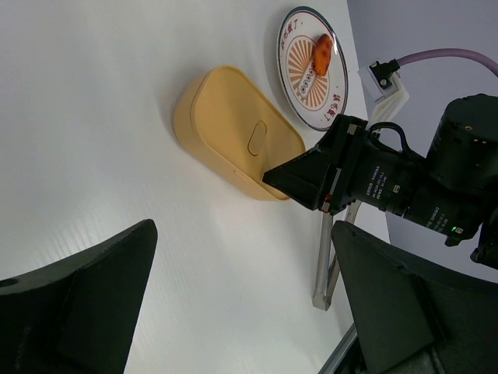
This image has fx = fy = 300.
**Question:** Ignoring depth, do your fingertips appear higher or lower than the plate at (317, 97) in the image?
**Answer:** Lower

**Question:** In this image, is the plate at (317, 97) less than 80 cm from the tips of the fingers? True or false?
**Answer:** True

